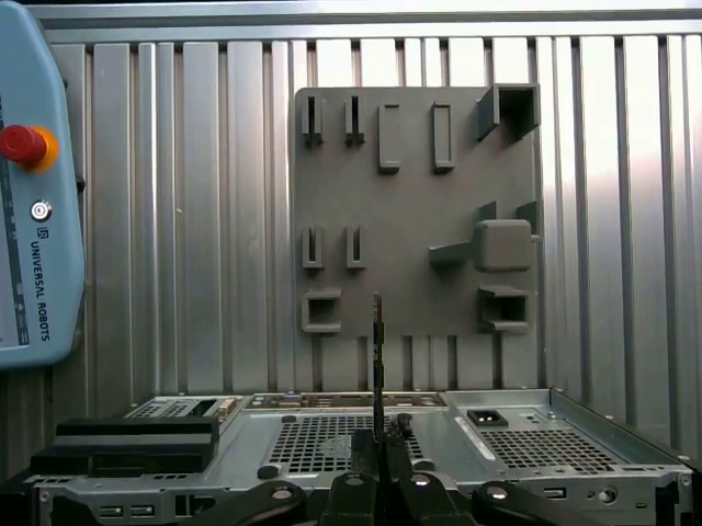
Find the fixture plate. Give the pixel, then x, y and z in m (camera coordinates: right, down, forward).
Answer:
[416,207], at (0.058, -0.053, 0.377)

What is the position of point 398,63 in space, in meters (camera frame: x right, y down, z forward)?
(0.044, -0.185, 0.388)

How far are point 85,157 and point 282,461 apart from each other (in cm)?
31.6

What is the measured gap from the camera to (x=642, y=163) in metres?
0.385

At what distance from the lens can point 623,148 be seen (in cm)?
38.6

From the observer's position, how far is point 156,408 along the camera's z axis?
339mm

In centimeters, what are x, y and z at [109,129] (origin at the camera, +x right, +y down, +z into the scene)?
(-21.2, -12.3, 38.1)

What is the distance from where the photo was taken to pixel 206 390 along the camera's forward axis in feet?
1.242

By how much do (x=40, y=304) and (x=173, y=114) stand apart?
0.631 ft

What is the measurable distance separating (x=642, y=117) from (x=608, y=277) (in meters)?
0.148

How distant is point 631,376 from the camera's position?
1.249 ft

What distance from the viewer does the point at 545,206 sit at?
0.383m

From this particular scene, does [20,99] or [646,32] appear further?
[646,32]

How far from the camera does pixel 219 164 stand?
0.382m

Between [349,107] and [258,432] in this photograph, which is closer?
[258,432]

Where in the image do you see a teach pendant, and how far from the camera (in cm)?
(34, 219), 34.0 cm

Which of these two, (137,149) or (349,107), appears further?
(137,149)

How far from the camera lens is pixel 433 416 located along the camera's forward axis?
1.009 ft

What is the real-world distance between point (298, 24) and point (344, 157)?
5.10 inches
